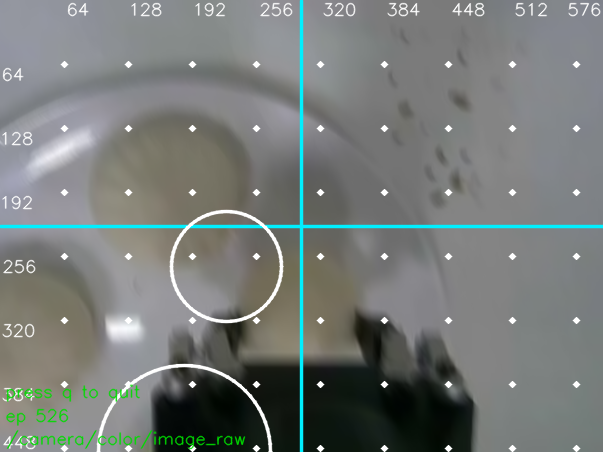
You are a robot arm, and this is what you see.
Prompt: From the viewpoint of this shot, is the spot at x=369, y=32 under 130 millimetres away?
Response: No.

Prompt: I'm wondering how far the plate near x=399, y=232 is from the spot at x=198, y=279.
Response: The segment joining the spot at x=198, y=279 and the plate near x=399, y=232 has a length of 127 millimetres.

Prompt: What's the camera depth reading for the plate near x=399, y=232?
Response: The estimated depth of the plate near x=399, y=232 from the camera is 253 millimetres.

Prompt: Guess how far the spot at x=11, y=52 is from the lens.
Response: Relative to the camera, the spot at x=11, y=52 sits at a depth of 226 millimetres.

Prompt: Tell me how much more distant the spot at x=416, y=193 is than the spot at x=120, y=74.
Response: Seen from the camera, the spot at x=416, y=193 lies further off than the spot at x=120, y=74 by about 37 millimetres.

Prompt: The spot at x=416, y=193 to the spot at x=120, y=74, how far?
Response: Taking depth into account, the spot at x=416, y=193 and the spot at x=120, y=74 are 204 millimetres apart.

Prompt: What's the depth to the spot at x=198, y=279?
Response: Measured from the camera, the spot at x=198, y=279 is 239 millimetres away.

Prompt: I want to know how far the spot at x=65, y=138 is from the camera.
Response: Relative to the camera, the spot at x=65, y=138 sits at a depth of 209 millimetres.

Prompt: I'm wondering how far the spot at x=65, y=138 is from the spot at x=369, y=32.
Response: Measured point to point, the spot at x=369, y=32 and the spot at x=65, y=138 are 201 millimetres apart.

